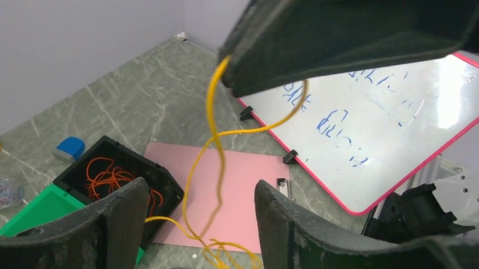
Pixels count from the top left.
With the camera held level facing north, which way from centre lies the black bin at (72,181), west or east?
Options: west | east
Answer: west
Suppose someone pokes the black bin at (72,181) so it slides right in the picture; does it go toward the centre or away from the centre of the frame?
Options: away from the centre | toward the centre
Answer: toward the centre
